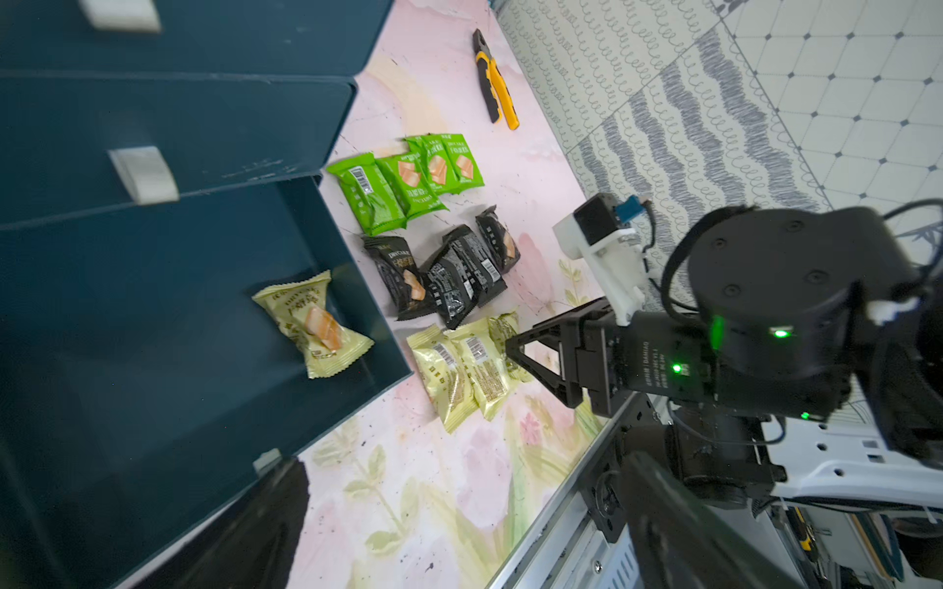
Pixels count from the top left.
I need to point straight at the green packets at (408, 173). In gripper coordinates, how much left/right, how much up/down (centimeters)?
You'd move 6 cm left and 3 cm up.
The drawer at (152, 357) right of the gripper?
no
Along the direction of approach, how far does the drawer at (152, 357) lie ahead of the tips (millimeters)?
99 mm or so.
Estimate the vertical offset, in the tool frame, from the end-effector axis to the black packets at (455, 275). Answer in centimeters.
Shift 5 cm down.
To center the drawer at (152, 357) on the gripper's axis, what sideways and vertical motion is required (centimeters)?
Move the gripper 19 cm left and 4 cm down.
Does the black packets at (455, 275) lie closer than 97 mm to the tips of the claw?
no
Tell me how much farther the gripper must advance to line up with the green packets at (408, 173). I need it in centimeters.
Around 30 cm forward.
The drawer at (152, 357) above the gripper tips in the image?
Yes.
